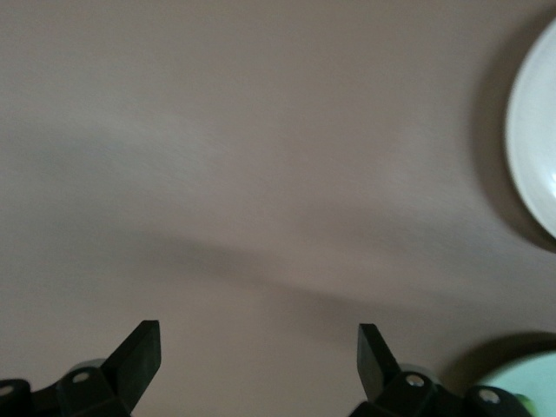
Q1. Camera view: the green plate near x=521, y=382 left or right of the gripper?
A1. With the gripper as reference, the green plate near x=521, y=382 sits to the right.

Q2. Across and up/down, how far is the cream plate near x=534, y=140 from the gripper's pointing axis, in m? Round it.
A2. To line the gripper up with the cream plate near x=534, y=140 in its own frame, it should move 0.20 m to the right and 0.11 m up.

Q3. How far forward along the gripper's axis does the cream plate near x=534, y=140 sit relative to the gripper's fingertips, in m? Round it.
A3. In the pointing direction, the distance still to close between the jaws and the cream plate near x=534, y=140 is 0.09 m.

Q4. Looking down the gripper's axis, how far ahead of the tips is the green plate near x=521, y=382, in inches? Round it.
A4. Looking down the gripper's axis, the fingertips are behind the green plate near x=521, y=382 by 3 in.

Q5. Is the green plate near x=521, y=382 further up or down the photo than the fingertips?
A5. The green plate near x=521, y=382 is further down in the photo.

